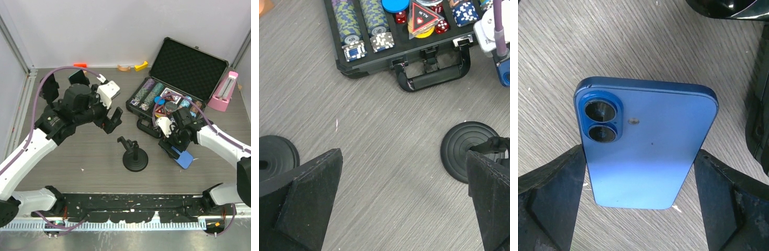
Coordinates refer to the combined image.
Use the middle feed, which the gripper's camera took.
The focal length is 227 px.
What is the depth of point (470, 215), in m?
0.393
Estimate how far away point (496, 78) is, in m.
0.436
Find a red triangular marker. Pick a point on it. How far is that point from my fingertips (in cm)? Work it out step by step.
Where the fingertips would meet: pixel (402, 154), depth ≈ 14.9 cm
Red triangular marker: pixel (422, 15), depth ≈ 40.4 cm
Forward = object depth - fingertip depth = 40.4 - 14.9 = 25.5 cm
Right of the fingertips ≈ 3.0 cm
Down from the fingertips ≈ -21.6 cm
Total distance = √(forward² + right² + down²) = √(25.5² + 3.0² + (-21.6)²) = 33.6 cm
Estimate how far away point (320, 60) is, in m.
0.460
